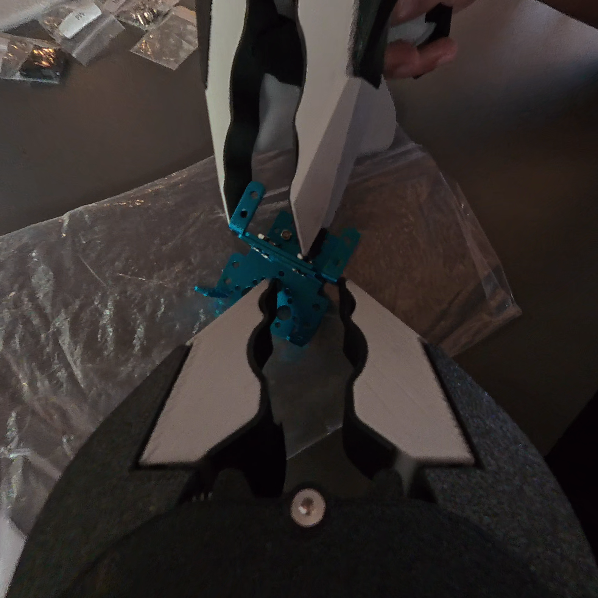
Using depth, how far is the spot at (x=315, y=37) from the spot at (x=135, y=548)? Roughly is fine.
About 14 cm

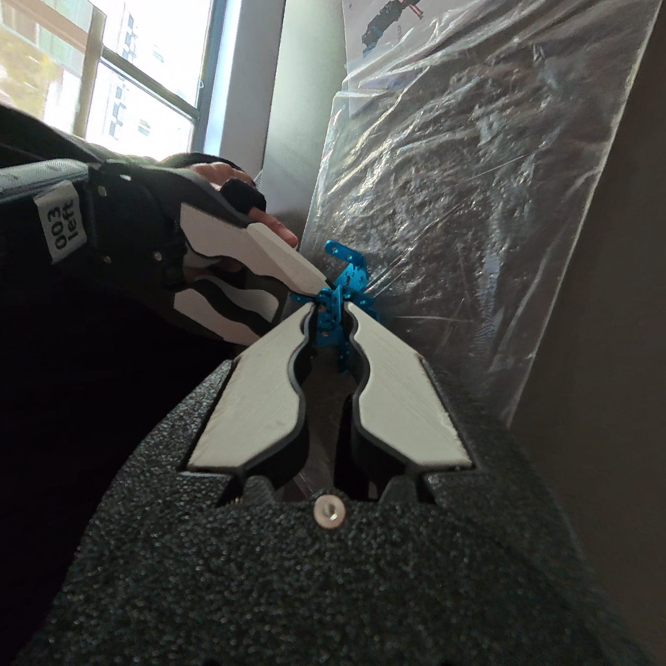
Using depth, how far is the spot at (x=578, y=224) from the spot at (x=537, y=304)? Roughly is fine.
About 3 cm

